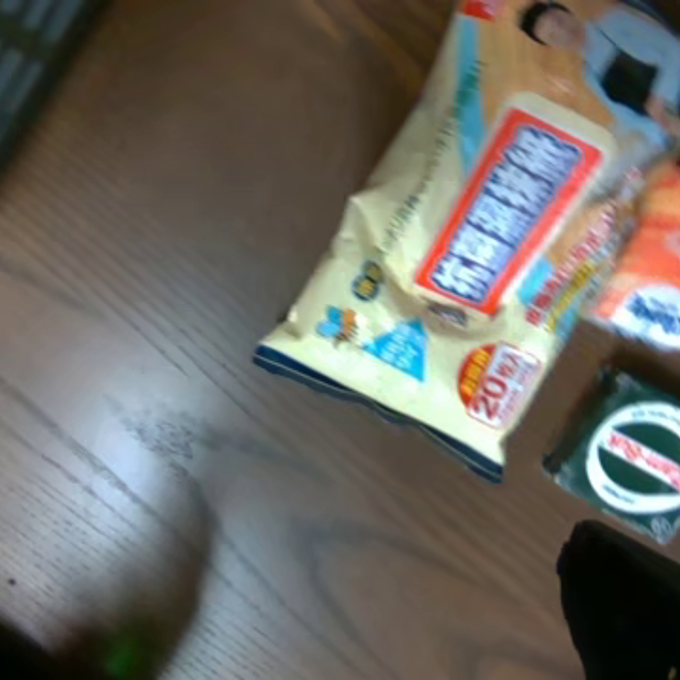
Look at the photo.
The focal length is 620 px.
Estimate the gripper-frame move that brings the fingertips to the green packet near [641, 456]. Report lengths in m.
The hand-frame displacement from the fingertips to the green packet near [641, 456] is 0.181 meters right, 0.103 meters down and 0.164 meters forward.
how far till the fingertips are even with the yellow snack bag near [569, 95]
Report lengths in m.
Estimated 0.187 meters.
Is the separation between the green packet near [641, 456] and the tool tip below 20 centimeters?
no
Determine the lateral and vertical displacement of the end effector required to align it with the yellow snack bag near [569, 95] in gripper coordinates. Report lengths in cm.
Move the gripper 12.3 centimeters right and 5.4 centimeters up.
